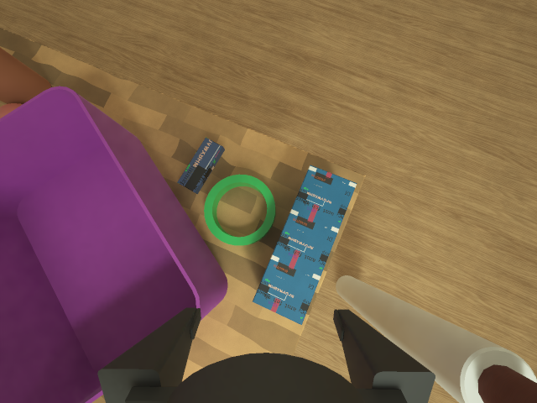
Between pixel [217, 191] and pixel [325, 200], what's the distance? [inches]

6.0

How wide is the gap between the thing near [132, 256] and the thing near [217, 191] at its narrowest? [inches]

0.8

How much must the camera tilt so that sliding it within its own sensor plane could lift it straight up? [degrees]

80

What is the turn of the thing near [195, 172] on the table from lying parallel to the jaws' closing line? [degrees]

61

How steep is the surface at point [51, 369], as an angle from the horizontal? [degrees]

90

